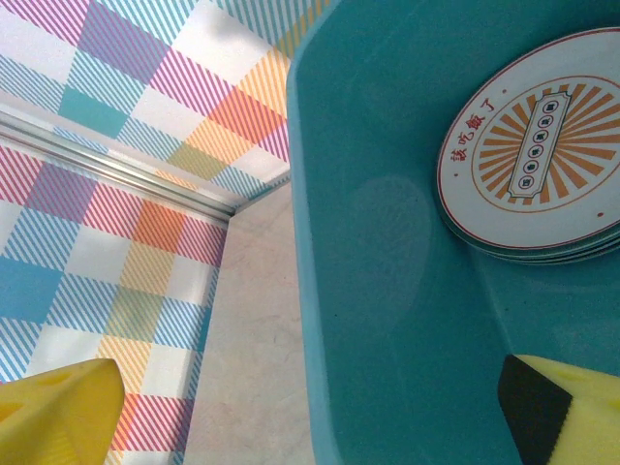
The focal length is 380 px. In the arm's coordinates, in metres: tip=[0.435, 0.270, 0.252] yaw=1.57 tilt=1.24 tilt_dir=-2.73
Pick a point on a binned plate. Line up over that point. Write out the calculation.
Binned plate: at (528, 173)
Where the gripper would land: (607, 436)
Error right in the picture ≈ 0.019 m (as if seen from straight overhead; perspective puts the point's pixel left of the landing spot)
Error up in the picture ≈ 0.174 m
Picture right, in the arm's axes = (cos(yaw), sin(yaw)) = (cos(1.57), sin(1.57)) = (0.001, 1.000)
Picture up, in the arm's axes = (-sin(yaw), cos(yaw)) = (-1.000, 0.001)
Move = error right * picture right + error up * picture up = 0.019 * (0.001, 1.000) + 0.174 * (-1.000, 0.001) = (-0.174, 0.019) m
Goal = tip + move = (0.435, 0.270) + (-0.174, 0.019) = (0.261, 0.289) m
Distance to move = sqrt((-0.174)^2 + 0.019^2) = 0.175 m
Lined up before moving (within 0.02 m)? 0.175 >= 0.02, so no
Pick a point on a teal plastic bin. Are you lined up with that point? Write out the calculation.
Teal plastic bin: at (414, 317)
Where the gripper would land: (607, 436)
Error right in the picture ≈ -0.052 m
Error up in the picture ≈ 0.063 m
Picture right, in the arm's axes = (cos(yaw), sin(yaw)) = (cos(1.57), sin(1.57)) = (0.001, 1.000)
Picture up, in the arm's axes = (-sin(yaw), cos(yaw)) = (-1.000, 0.001)
Move = error right * picture right + error up * picture up = -0.052 * (0.001, 1.000) + 0.063 * (-1.000, 0.001) = (-0.063, -0.052) m
Goal = tip + move = (0.435, 0.270) + (-0.063, -0.052) = (0.372, 0.218) m
Distance to move = sqrt((-0.063)^2 + (-0.052)^2) = 0.082 m
Lined up (within 0.02 m)? 0.082 >= 0.02, so no
